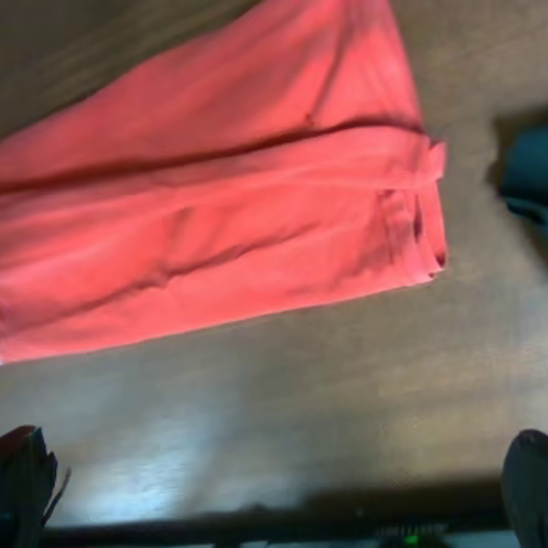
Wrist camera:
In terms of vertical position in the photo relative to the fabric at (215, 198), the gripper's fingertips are further down.
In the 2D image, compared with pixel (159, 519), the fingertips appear higher.
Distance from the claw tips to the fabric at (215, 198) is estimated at 22 centimeters.
